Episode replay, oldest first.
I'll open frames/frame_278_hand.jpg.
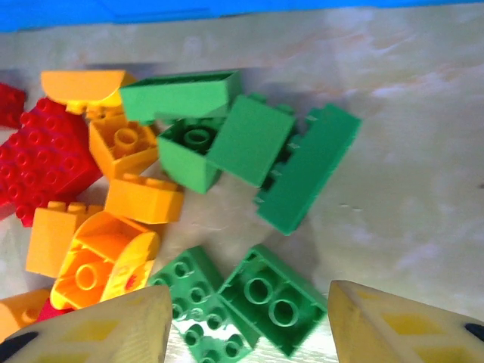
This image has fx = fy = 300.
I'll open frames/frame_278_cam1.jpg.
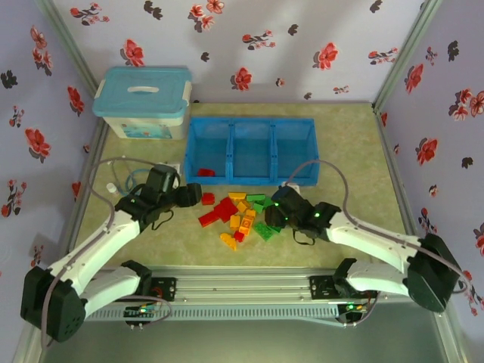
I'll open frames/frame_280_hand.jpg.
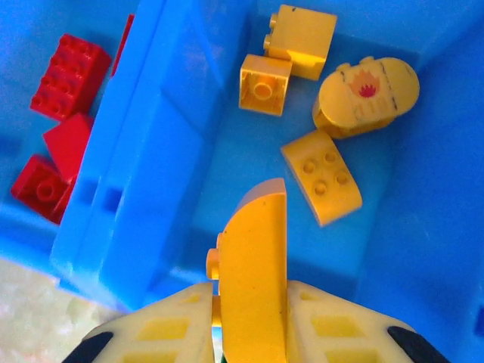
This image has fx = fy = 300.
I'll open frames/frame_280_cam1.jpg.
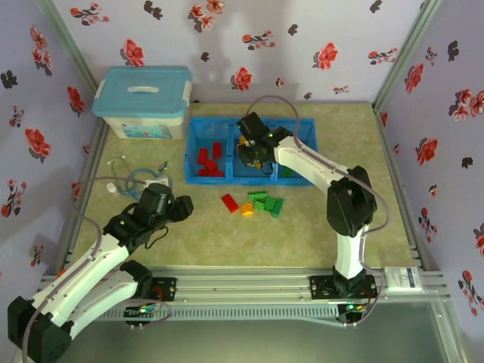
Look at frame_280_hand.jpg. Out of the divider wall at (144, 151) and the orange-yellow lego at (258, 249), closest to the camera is the orange-yellow lego.
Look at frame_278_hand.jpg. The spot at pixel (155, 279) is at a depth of 16 centimeters.
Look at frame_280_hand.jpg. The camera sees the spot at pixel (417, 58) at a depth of 21 centimeters.
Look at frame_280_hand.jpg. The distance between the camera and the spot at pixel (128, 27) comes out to 21 centimeters.
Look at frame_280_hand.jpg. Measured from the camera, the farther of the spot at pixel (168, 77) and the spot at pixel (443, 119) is the spot at pixel (443, 119).
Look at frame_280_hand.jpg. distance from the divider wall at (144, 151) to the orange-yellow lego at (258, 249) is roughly 7 centimeters
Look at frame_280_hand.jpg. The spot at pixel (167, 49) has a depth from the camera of 12 centimeters.
